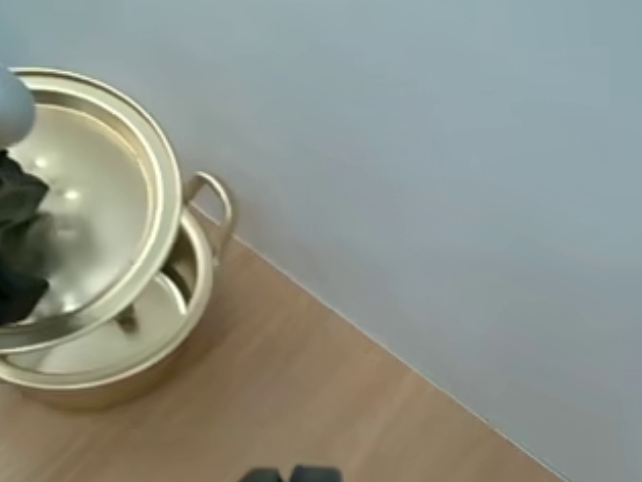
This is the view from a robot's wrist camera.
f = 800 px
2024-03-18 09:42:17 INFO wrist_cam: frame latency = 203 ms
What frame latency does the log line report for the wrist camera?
The reported frame latency is 203 ms.

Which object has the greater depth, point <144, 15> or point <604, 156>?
point <144, 15>

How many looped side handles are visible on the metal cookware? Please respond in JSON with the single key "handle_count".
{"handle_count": 1}

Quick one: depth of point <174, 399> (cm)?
54.1

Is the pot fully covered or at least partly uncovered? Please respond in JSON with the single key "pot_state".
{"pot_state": "partly uncovered"}

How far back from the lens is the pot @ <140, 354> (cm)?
47.9

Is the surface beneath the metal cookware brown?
Yes, it is brown.

